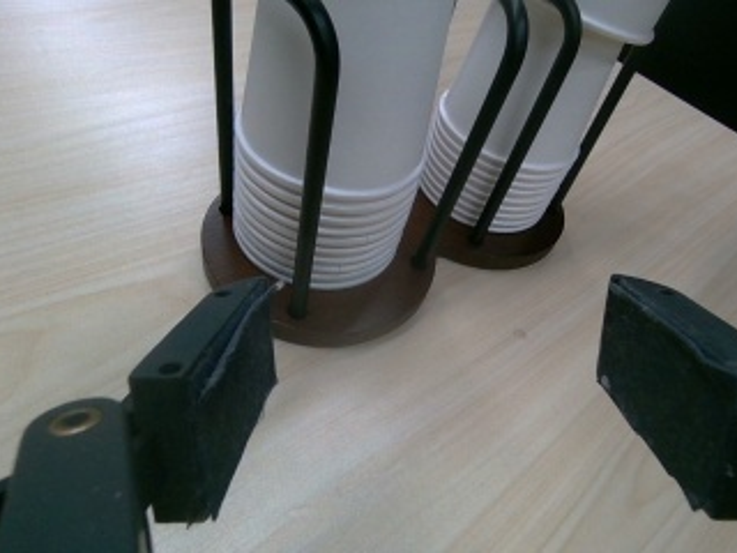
(1) Please tell me the depth of pixel x=401, y=323 as seen from the camera. Answer in mm. A rough figure will do. Answer in JSON.
Solution: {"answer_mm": 217}
(2) Estimate how far from the lens pixel x=413, y=263 is. Answer in mm. A rough figure will do. Answer in JSON.
Solution: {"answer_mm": 232}
(3) Checking: how far is pixel x=443, y=517 from pixel x=413, y=263 in mm? A rough figure will do. Answer in JSON.
Solution: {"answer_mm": 108}
(4) How far into the scene is pixel x=443, y=517, counting from the camera in mm? A rough figure will do. Answer in JSON.
Solution: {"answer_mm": 171}
(5) Between pixel x=719, y=367 and pixel x=438, y=438, how much farther out is the latter in mm? A rough figure will do. Answer in JSON.
Solution: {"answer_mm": 125}
